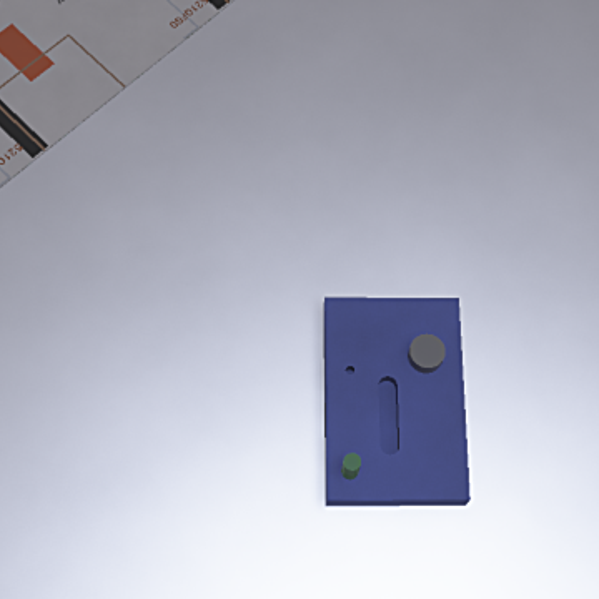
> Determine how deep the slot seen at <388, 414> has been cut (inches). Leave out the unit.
0.3
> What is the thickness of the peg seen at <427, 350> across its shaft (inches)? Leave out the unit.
0.7
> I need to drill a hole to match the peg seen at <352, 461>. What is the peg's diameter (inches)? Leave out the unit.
0.3
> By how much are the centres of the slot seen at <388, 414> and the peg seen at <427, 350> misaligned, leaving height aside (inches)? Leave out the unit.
1.4
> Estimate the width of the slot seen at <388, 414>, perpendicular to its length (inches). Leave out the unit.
0.4
